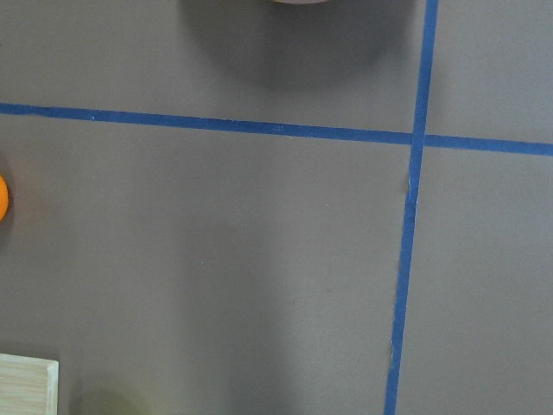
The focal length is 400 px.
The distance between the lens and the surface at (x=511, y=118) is 341 mm.
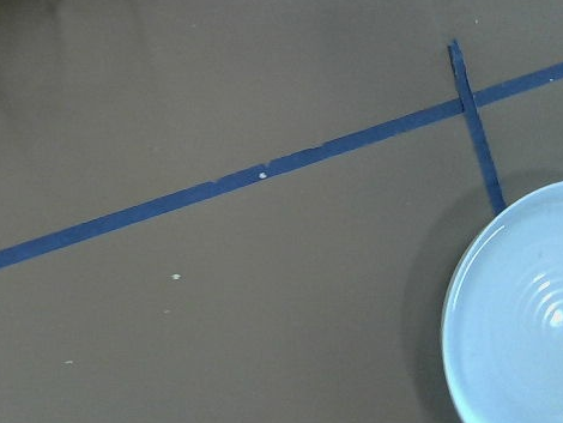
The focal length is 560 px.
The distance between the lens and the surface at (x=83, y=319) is 316 mm.
